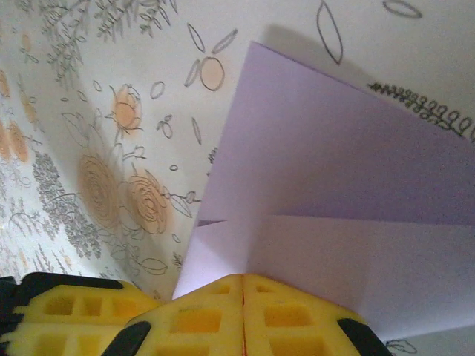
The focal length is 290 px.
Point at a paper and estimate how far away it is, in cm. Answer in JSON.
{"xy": [314, 147], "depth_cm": 6.8}
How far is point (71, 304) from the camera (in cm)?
12.0
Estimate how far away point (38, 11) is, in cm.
13.6
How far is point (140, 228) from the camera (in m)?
0.13
